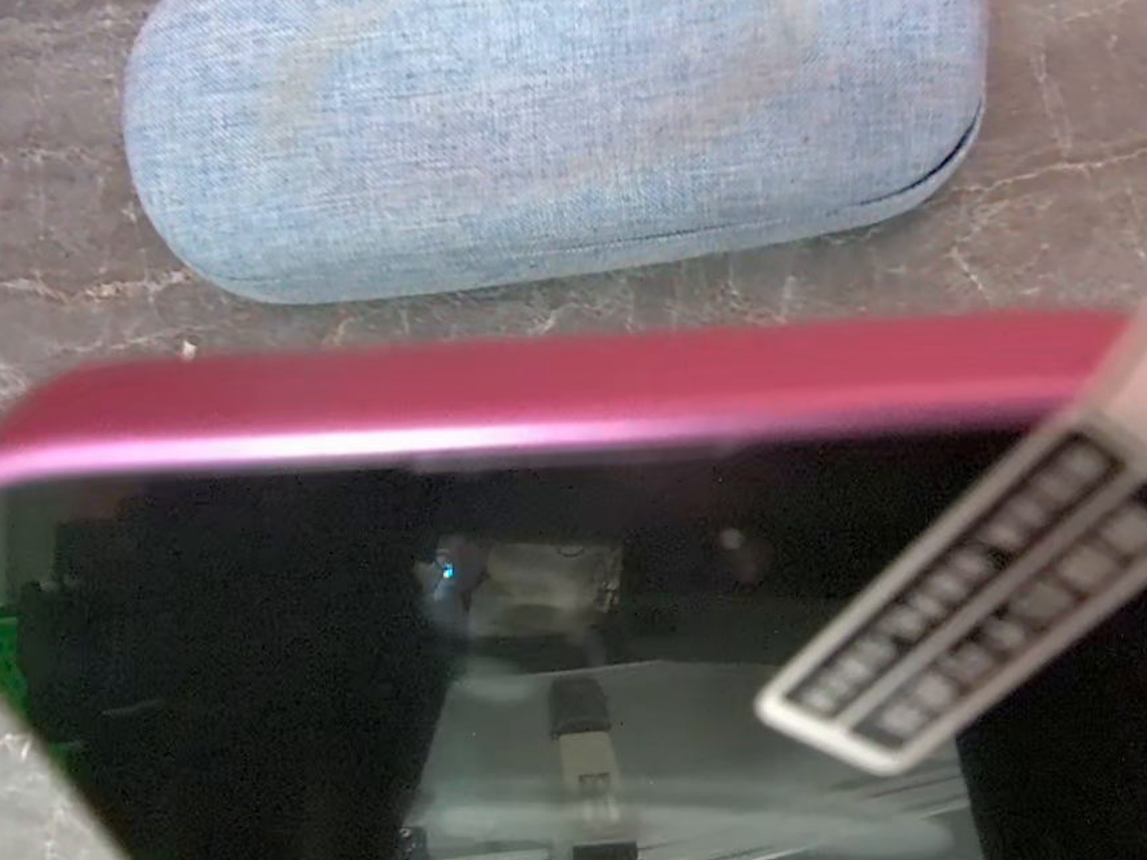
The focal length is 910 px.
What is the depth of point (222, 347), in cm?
19.4
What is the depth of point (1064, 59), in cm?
18.3
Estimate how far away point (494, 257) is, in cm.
17.1
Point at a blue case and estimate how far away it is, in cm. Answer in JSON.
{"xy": [596, 78], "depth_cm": 16.1}
